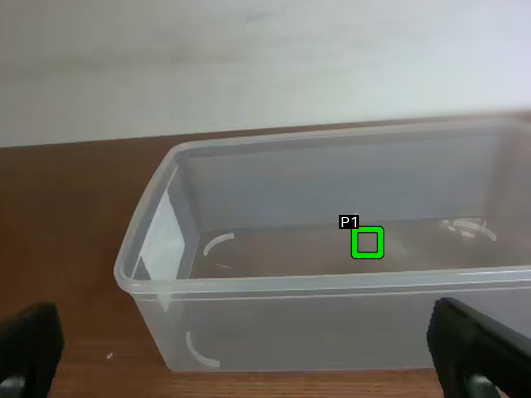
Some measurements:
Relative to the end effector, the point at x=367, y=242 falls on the right.
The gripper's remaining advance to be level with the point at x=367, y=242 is 240 millimetres.
